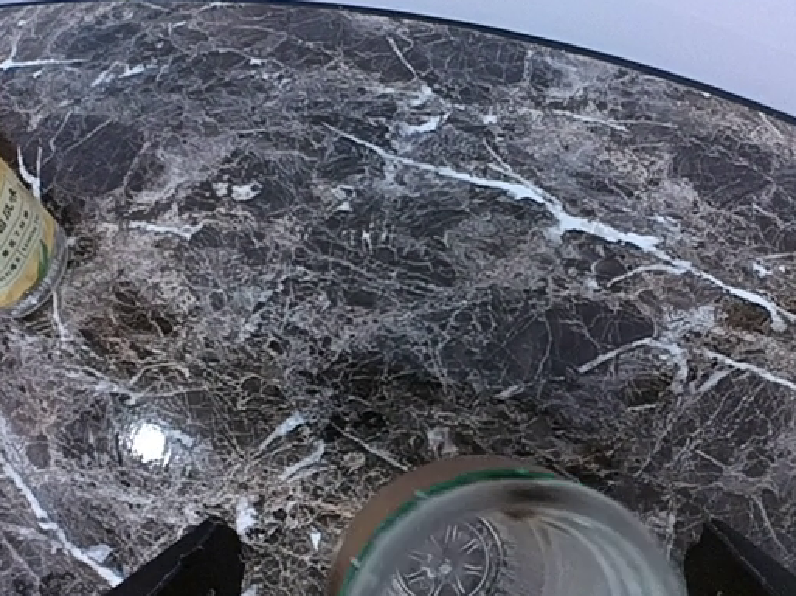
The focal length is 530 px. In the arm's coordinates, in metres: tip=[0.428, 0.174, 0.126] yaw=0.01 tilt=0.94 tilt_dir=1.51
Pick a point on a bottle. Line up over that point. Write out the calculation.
Bottle: pixel (25, 252)
Where the gripper would land: (440, 554)
Offset right in the picture ≈ -0.208 m
Offset up in the picture ≈ 0.112 m
Picture right, in the arm's axes = (cos(yaw), sin(yaw)) = (cos(0.01), sin(0.01)) = (1.000, 0.010)
Picture up, in the arm's axes = (-sin(yaw), cos(yaw)) = (-0.010, 1.000)
Move = offset right × picture right + offset up × picture up = -0.208 × (1.000, 0.010) + 0.112 × (-0.010, 1.000) = (-0.209, 0.110) m
New position = tip + move = (0.428, 0.174) + (-0.209, 0.110) = (0.219, 0.284) m
Length of the move = √((-0.209)² + 0.110²) = 0.236 m
Lined up already (within 0.02 m)? 0.236 ≥ 0.02, so no
